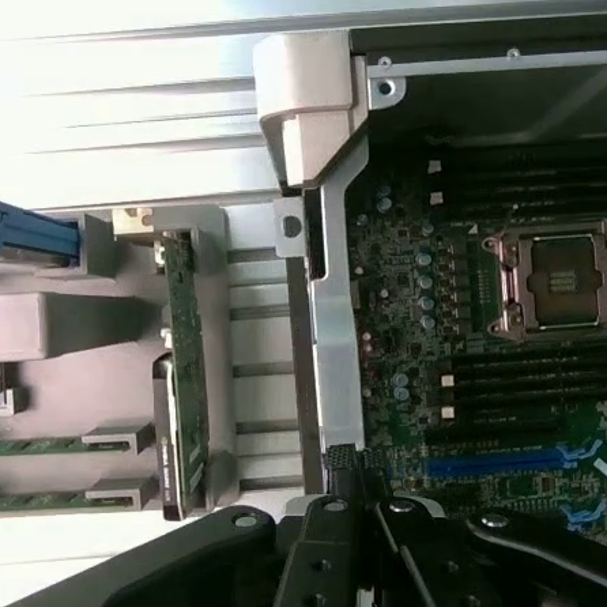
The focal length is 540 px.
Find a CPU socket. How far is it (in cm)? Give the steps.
Position in the image: (562, 271)
Endpoints: (557, 225), (565, 338)
Apparent size = sqrt((565 - 557)^2 + (338 - 225)^2) = 113 px
Physical size: about 7.5 cm
Distance = focal length * physical size / apparent size = 540 * 7.5 / 113 = 35.8 cm
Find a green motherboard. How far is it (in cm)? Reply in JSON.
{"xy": [560, 298], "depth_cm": 35.3}
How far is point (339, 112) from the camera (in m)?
0.206
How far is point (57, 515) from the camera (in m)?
0.368
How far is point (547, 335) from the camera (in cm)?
35.4
